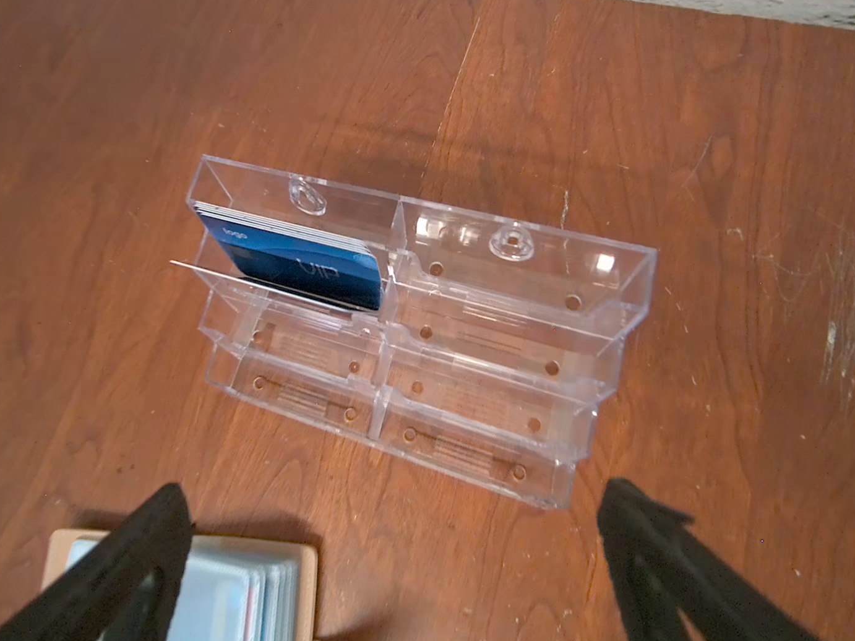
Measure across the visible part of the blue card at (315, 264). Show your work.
Physical size ~ 8.8 cm
Edge pixels: (216, 240), (380, 280)
Size in pixels = sqrt((380 - 216)**2 + (280 - 240)**2) = 169 px
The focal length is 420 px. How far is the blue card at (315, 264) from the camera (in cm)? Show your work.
Distance = focal length * physical size / size in pixels = 420 * 8.8 / 169 = 21.9 cm
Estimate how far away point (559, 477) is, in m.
0.222
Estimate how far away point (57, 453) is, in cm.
27.0
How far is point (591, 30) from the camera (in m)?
0.308
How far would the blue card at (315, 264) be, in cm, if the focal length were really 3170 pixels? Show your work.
Distance = focal length * physical size / size in pixels = 3170 * 8.8 / 169 = 165.1 cm
